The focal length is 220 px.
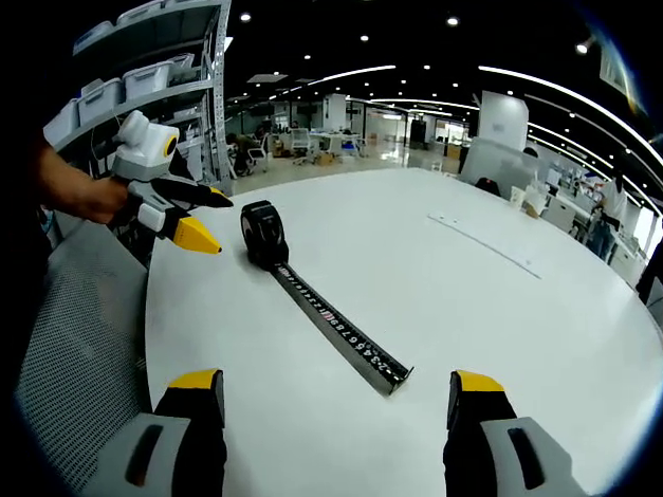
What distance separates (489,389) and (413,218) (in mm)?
438

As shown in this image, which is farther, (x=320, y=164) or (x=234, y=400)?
(x=320, y=164)

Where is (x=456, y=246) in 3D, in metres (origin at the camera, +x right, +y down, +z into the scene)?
(0.233, -0.006, 0.373)

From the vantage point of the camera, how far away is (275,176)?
339.6cm

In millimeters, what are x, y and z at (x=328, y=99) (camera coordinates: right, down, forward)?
(-100, -3615, 4568)

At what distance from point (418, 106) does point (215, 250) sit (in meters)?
6.132

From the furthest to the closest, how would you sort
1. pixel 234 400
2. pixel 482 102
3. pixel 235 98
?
pixel 235 98 → pixel 482 102 → pixel 234 400

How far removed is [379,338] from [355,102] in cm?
588.7

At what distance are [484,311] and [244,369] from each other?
29.0 cm

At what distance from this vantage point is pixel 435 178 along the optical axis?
898 mm

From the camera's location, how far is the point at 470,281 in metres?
0.287

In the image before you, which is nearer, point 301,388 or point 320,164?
point 301,388

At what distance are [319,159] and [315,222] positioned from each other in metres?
3.880

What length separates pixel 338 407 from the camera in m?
0.147

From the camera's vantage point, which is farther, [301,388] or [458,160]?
[458,160]

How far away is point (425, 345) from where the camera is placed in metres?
0.199

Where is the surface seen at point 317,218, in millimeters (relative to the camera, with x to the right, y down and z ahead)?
(-28, -61, 451)

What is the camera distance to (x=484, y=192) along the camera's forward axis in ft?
2.614

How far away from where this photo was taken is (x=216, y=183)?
95.0 centimetres

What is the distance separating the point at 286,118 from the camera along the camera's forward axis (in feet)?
15.614

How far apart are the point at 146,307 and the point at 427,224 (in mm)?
532

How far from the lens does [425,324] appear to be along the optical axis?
0.224 meters

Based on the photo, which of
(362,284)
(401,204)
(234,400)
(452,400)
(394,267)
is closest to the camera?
(452,400)
